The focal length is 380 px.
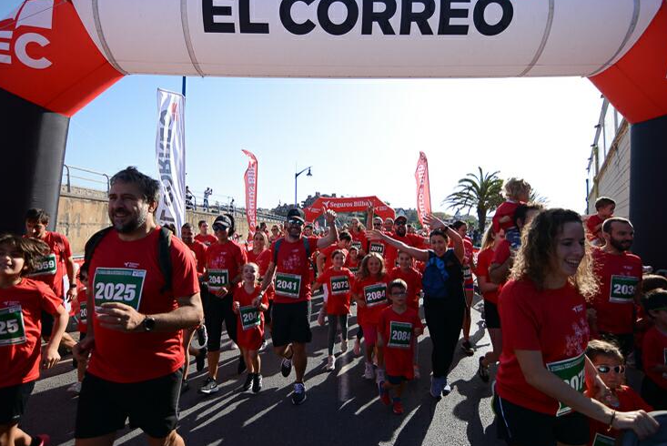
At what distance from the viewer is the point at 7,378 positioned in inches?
107

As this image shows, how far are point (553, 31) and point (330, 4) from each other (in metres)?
2.68

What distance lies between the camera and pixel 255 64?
4.82m

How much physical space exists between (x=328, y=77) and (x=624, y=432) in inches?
182

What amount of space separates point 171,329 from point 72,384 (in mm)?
3820

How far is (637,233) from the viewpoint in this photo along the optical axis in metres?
4.99

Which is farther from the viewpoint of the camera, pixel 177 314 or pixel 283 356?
pixel 283 356

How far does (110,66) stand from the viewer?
4879 millimetres

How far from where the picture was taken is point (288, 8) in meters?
4.45

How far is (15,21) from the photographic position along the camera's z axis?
444 cm

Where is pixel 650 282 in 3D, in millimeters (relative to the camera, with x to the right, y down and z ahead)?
(3064, 577, 3729)

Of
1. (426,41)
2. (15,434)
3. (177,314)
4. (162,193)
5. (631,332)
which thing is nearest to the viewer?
(177,314)

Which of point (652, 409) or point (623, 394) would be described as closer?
point (623, 394)

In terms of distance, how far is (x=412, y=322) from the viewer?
4491mm

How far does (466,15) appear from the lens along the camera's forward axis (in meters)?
4.48

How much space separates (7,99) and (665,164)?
806 centimetres

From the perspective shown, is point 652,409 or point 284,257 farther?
point 284,257

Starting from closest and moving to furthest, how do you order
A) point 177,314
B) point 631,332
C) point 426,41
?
point 177,314, point 631,332, point 426,41

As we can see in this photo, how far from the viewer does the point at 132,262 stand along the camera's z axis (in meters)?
2.34

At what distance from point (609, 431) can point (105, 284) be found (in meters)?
3.28

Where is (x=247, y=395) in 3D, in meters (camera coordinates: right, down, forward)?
(-1.05, 2.11, 4.64)

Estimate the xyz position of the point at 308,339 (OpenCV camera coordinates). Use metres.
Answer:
(-0.30, 1.42, 4.65)

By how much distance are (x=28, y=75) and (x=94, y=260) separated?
11.9ft
